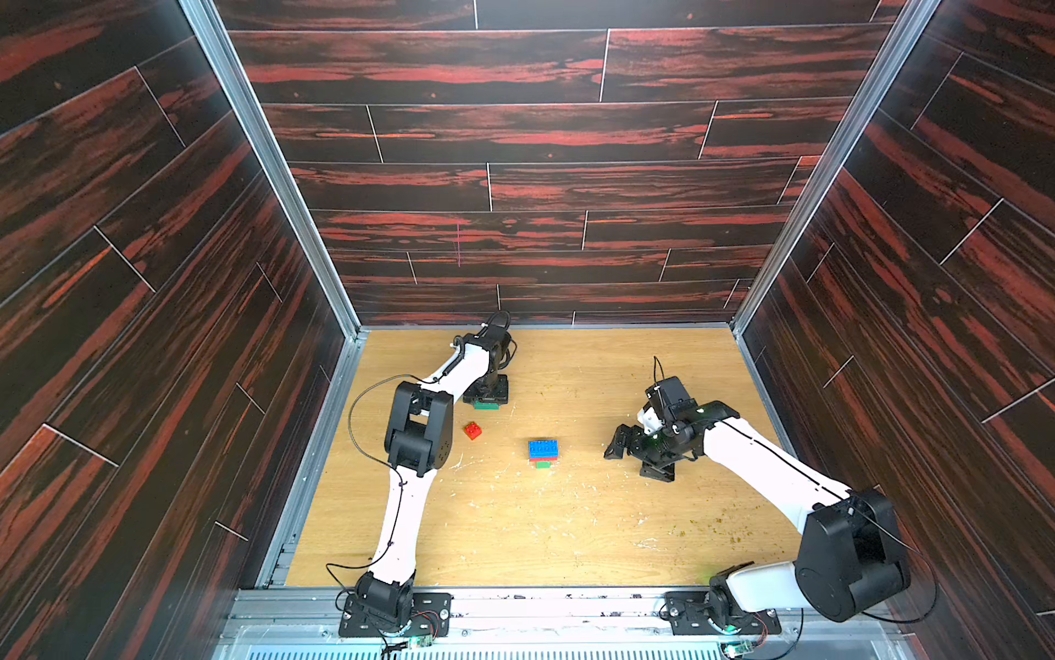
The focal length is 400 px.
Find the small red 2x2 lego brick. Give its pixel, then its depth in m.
(471, 429), 0.985 m
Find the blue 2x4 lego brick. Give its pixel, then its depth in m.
(538, 449), 0.890 m
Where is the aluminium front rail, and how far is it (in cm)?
(258, 625), 74.2 cm
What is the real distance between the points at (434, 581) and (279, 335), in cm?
63.1
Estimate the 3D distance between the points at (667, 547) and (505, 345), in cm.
55.1
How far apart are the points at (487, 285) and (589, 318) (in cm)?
33.5
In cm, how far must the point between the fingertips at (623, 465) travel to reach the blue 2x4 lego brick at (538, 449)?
18.3
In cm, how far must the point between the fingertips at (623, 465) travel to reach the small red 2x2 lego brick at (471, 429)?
37.0
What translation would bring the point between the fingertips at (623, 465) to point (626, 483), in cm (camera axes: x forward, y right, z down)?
6.8, 2.4, 5.9
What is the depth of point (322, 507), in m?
0.890
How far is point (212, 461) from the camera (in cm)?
72.2
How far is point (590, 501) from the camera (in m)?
0.893
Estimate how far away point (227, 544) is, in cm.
74.6
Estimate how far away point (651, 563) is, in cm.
81.6
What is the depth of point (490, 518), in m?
0.868
